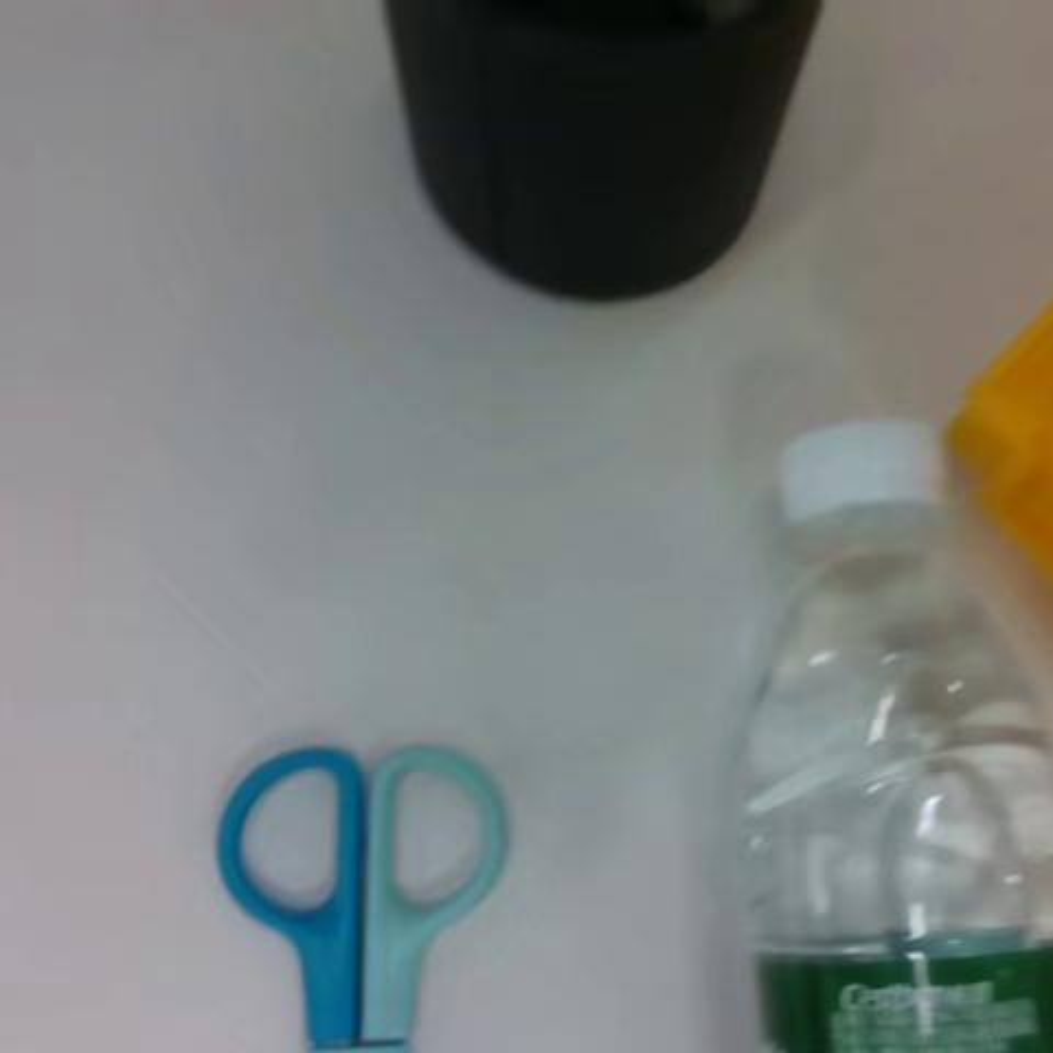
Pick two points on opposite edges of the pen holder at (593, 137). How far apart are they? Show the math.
Physical size ~ 7.1 cm
Edge pixels: (413, 149), (771, 149)
Size in the image = 771 - 413 = 358 px
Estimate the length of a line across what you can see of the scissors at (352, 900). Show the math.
Physical size ~ 4.6 cm
Edge pixels: (235, 900), (481, 900)
Size in the image = 481 - 235 = 246 px
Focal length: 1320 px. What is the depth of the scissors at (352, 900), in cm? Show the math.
Depth = focal length * physical size / size in the image = 1320 * 4.6 / 246 = 24.7 cm
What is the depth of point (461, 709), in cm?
27.1
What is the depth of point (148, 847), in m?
0.26
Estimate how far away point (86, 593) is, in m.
0.27
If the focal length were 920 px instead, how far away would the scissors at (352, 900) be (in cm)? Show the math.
Depth = focal length * physical size / size in the image = 920 * 4.6 / 246 = 17.2 cm
